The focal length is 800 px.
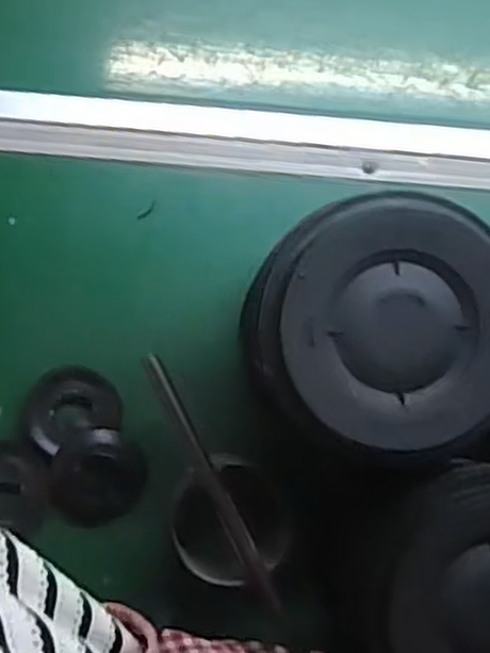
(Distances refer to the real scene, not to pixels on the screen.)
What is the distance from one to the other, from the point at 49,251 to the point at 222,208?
11.6 centimetres

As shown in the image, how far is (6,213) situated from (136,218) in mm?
84

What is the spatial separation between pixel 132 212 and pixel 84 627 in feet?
0.948

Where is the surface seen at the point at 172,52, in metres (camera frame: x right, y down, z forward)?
(-0.049, -0.180, 0.528)

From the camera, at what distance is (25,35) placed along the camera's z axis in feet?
2.182

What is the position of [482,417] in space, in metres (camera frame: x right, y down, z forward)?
(0.118, 0.046, 0.414)

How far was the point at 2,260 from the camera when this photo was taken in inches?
20.22

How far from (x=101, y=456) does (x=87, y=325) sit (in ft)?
0.285

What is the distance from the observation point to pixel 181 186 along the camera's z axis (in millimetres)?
517

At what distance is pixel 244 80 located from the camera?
0.532 m

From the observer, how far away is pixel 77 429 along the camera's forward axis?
1.650ft

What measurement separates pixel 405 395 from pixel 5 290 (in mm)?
264

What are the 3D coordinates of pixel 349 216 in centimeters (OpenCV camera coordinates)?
(5.1, -5.5, 40.4)

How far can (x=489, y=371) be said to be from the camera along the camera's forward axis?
415mm

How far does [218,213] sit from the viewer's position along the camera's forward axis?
516 millimetres

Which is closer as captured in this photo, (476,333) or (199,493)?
(476,333)

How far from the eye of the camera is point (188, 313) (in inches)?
20.60

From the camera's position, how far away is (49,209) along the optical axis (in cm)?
51.5

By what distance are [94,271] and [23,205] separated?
6.2cm
